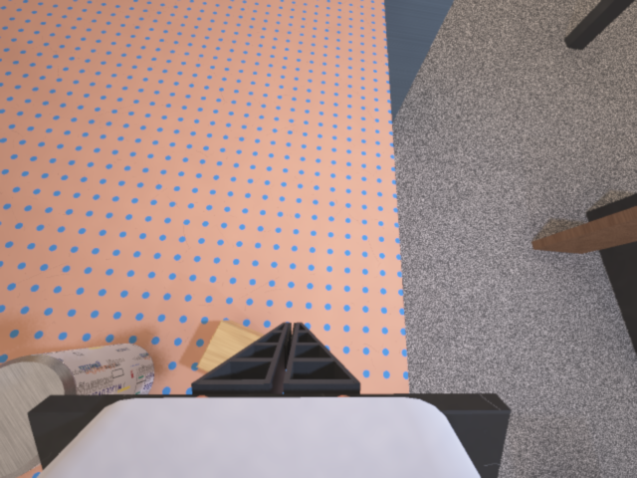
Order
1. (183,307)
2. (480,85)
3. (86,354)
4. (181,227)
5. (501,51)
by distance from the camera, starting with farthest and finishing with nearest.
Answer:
(501,51), (480,85), (181,227), (183,307), (86,354)

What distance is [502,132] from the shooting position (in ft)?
4.881

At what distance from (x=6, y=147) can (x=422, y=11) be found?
1187 millimetres

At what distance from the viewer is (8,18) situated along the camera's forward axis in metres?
0.416

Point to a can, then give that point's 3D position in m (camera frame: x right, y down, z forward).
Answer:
(62, 377), at (-0.182, 0.098, 0.169)

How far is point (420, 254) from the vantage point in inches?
45.55

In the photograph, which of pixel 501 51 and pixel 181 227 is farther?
pixel 501 51

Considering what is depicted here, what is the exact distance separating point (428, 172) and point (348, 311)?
4.114ft

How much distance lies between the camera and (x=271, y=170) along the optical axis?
0.369 meters

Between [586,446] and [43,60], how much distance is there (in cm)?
198.0

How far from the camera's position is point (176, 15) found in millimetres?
463

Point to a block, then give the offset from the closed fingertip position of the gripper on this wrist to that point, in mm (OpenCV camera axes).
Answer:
[227,344], offset (-81, 64, 133)

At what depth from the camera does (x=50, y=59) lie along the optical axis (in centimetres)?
39.6

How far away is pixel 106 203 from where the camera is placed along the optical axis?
325mm

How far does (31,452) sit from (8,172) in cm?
37.2

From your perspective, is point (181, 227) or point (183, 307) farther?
point (181, 227)

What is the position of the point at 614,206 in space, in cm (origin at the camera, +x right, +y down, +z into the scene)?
(151.5, -16.6, 121.9)

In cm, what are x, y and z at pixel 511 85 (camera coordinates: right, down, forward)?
(133.4, -106.6, 165.0)

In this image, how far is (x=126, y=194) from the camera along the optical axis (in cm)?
33.2
